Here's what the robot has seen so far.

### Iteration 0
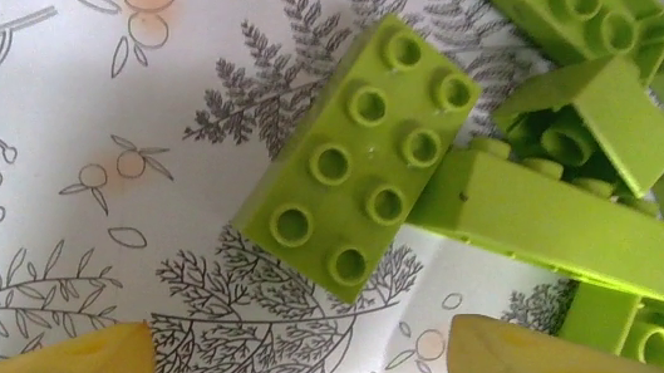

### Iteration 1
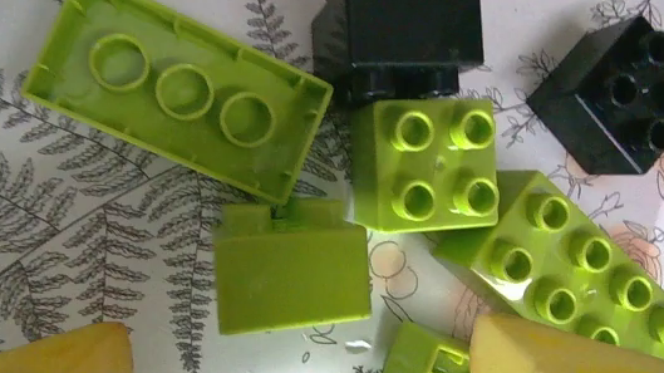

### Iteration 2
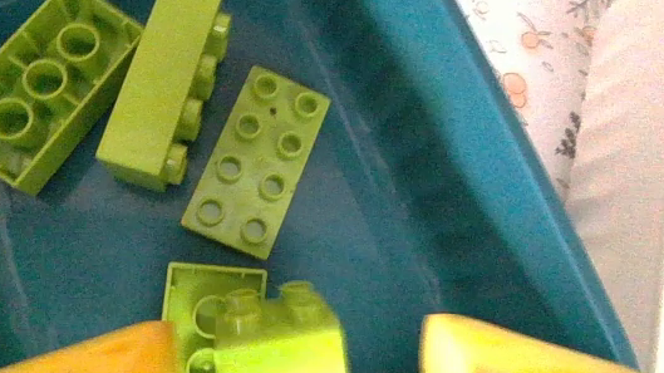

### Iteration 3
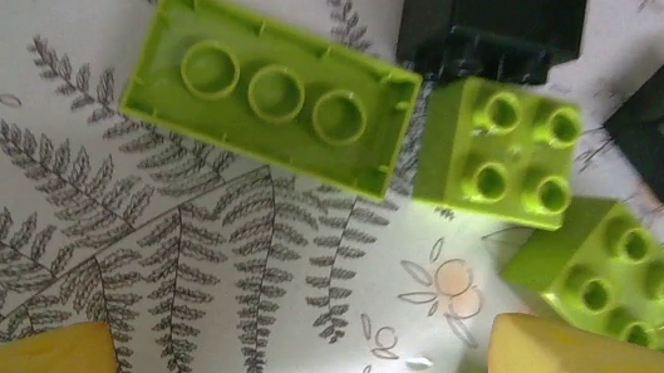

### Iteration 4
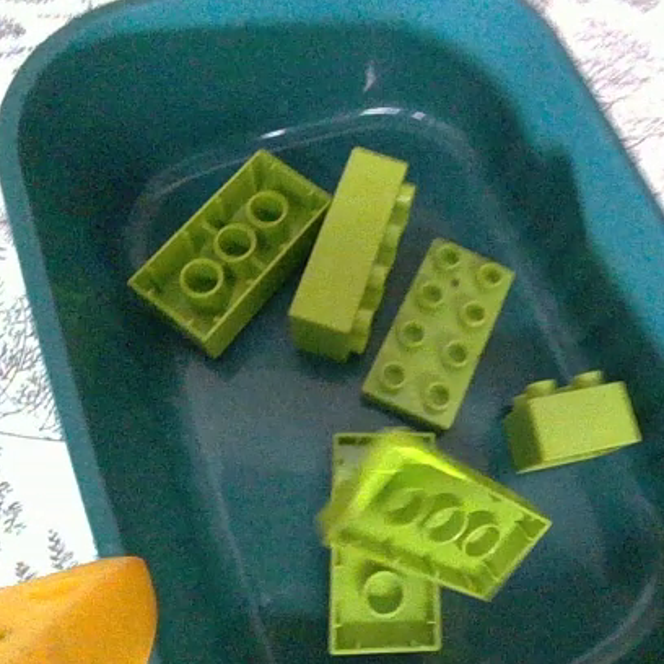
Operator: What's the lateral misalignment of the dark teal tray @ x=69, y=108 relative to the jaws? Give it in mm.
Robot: 100 millimetres to the left
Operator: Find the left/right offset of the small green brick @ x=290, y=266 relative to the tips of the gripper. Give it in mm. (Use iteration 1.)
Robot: 2 millimetres to the left
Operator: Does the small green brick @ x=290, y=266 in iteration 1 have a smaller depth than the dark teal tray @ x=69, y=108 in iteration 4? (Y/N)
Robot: Y
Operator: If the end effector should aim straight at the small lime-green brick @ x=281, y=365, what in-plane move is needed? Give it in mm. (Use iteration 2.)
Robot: 4 millimetres to the left, then 14 millimetres down
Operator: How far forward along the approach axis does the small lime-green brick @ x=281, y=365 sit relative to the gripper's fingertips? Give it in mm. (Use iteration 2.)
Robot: 7 millimetres
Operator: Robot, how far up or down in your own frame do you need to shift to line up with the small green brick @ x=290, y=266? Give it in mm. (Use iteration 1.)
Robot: 10 millimetres up
